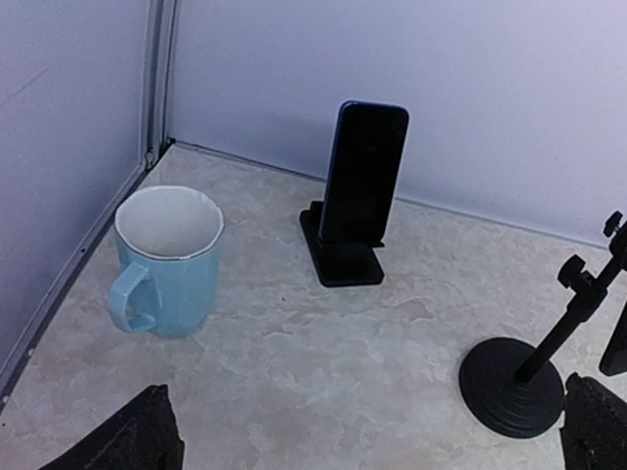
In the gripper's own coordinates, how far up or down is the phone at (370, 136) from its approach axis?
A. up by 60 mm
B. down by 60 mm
B. down by 60 mm
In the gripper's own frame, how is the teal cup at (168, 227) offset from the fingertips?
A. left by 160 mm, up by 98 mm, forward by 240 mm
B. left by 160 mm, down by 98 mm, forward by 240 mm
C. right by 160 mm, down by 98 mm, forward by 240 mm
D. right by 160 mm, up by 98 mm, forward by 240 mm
B. left by 160 mm, down by 98 mm, forward by 240 mm
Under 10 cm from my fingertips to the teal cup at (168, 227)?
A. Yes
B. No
B. No
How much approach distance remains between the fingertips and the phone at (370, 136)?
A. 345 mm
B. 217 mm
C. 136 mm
A. 345 mm
